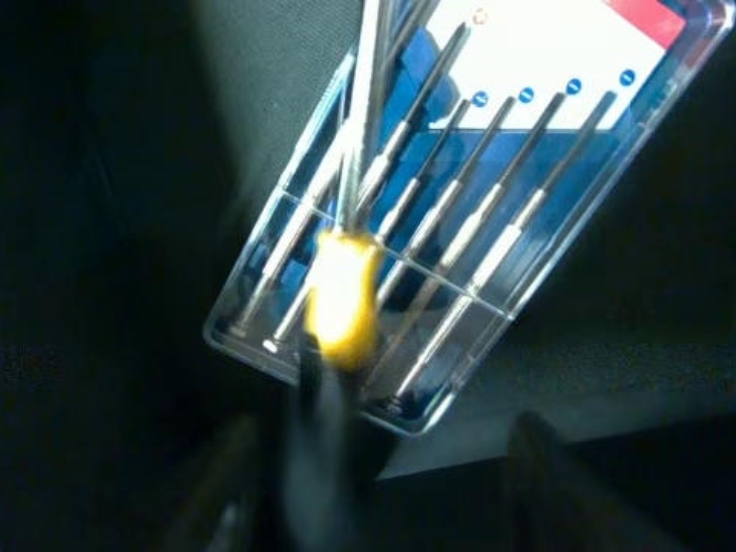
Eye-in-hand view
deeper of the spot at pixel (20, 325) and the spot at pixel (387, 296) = spot at pixel (387, 296)
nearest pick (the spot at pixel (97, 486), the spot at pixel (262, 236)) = spot at pixel (97, 486)
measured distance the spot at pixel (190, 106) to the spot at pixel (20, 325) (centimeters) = 6.6
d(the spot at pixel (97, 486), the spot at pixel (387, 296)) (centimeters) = 8.2
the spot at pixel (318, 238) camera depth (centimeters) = 13.3
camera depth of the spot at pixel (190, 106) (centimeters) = 12.5
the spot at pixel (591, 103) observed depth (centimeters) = 12.7
